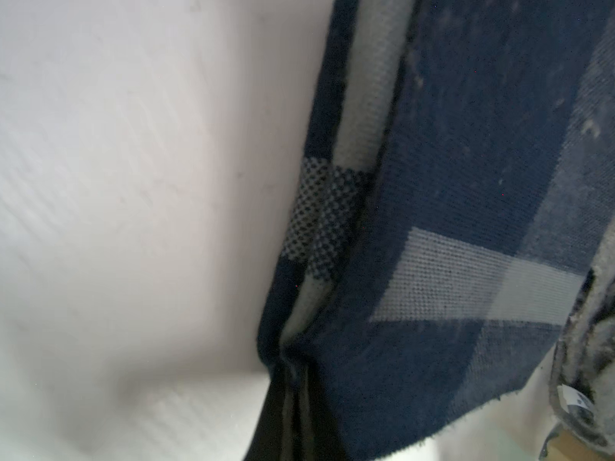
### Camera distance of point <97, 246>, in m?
Roughly 0.059 m

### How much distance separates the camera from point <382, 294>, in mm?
Roughly 89 mm

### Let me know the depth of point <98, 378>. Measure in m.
Roughly 0.068 m

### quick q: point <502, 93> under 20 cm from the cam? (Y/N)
Y

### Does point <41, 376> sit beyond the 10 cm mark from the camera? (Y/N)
N

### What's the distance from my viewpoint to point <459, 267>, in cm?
Roughly 10.1 cm

